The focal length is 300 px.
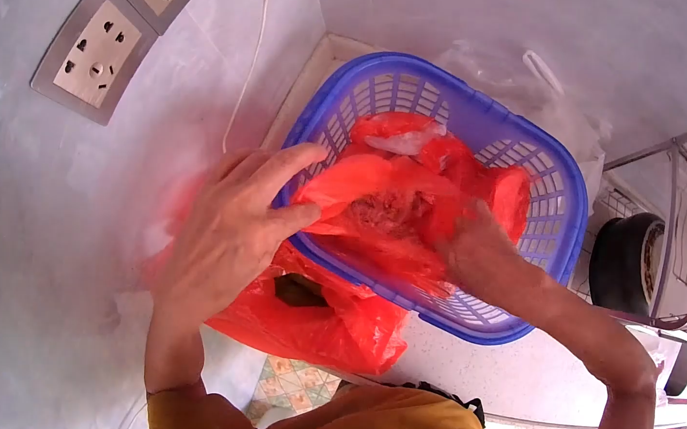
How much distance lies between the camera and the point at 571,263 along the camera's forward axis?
0.276m

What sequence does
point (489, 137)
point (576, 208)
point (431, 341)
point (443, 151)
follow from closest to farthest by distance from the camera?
1. point (576, 208)
2. point (489, 137)
3. point (443, 151)
4. point (431, 341)

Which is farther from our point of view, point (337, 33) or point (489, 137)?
point (337, 33)

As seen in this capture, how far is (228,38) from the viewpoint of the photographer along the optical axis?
0.277 m

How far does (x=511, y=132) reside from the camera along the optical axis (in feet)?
1.080

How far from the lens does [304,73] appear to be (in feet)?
1.595

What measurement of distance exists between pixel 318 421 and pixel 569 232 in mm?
360

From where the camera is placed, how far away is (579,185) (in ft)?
0.921

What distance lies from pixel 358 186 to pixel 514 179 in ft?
0.637

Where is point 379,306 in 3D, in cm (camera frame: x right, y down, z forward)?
(4.8, 12.5, 38.9)

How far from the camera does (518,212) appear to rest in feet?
1.316

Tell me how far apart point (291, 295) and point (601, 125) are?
0.579m

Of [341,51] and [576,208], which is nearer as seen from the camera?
[576,208]

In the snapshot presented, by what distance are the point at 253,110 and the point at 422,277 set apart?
0.342 m

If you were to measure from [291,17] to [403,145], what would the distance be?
0.264 m

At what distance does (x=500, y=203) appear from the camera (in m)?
0.320

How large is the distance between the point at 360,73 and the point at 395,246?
247 millimetres

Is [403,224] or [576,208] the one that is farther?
[403,224]

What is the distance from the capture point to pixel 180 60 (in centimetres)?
22.7

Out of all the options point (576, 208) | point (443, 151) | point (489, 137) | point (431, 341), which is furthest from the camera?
point (431, 341)

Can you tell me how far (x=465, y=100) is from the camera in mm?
332

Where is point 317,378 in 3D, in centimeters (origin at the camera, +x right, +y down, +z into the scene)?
(-13.7, 80.1, 129.7)

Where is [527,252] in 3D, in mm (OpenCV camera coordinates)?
(257, 53, 359)
